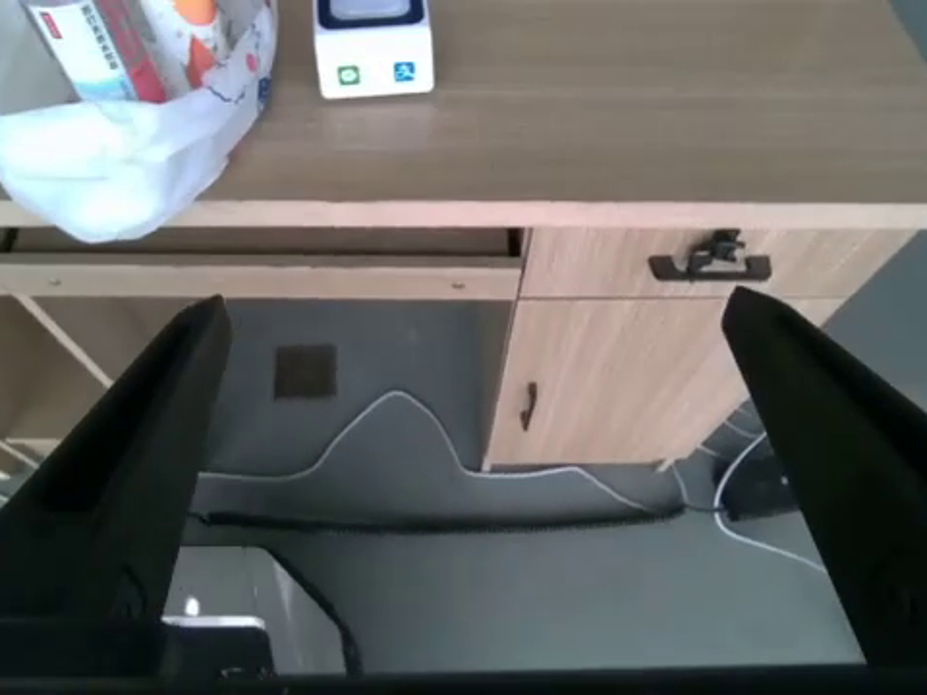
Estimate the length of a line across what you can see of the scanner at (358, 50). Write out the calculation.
Physical size: about 9.4 cm
Edge pixels: (315, 50), (433, 50)
Apparent size = 433 - 315 = 118 px
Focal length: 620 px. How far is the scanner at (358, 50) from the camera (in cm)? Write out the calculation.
Depth = focal length * physical size / apparent size = 620 * 9.4 / 118 = 49.4 cm
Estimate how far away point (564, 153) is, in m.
0.491
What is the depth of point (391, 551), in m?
1.028
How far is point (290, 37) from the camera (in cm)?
57.6
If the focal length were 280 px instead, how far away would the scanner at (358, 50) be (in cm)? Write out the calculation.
Depth = focal length * physical size / apparent size = 280 * 9.4 / 118 = 22.3 cm
